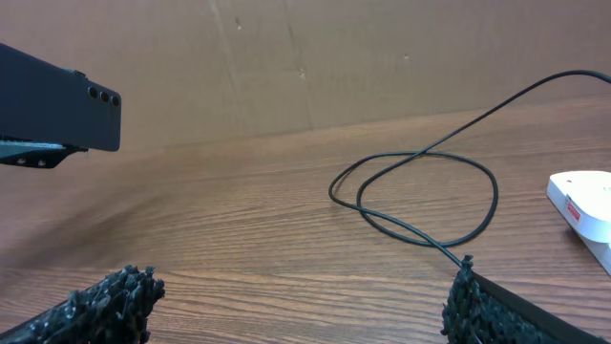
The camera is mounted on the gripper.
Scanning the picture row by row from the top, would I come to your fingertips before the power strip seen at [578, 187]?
no
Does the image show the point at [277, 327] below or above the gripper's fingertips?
below
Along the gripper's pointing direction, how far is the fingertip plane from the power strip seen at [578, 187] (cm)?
approx. 20.3 cm
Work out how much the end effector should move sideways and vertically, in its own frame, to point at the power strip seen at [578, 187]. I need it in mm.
right: 275 mm, down: 72 mm
